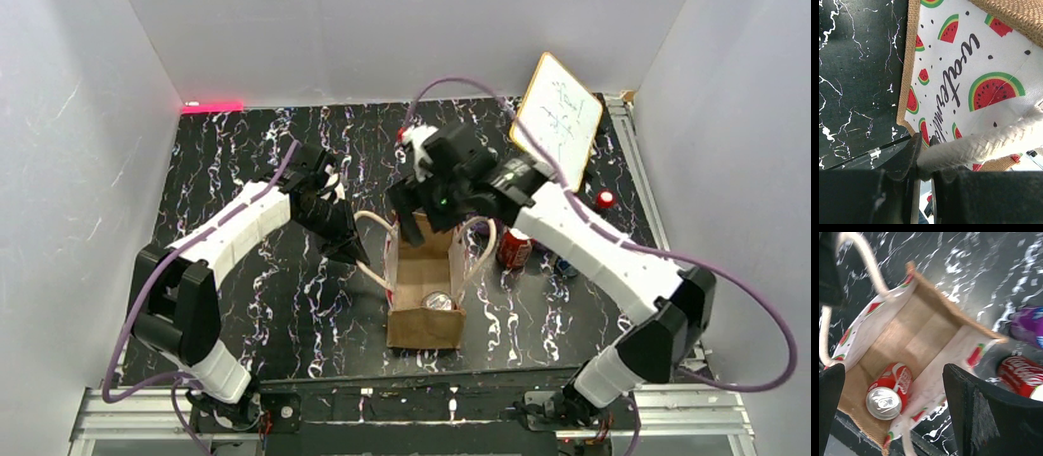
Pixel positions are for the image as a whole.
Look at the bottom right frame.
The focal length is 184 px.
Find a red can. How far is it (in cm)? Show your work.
Location: (887, 395)
Edges: (877, 379), (905, 406)
Size in the image = √((905 - 877)² + (406 - 379)²) = 39 px
Physical size ≈ 5.9 cm
Distance = focal length × physical size / size in the image = 184 × 5.9 / 39 = 27.8 cm
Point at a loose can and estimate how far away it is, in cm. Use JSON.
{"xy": [1020, 377], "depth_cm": 27.1}
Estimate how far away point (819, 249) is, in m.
0.18
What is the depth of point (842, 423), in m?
0.43
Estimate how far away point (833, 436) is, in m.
0.44
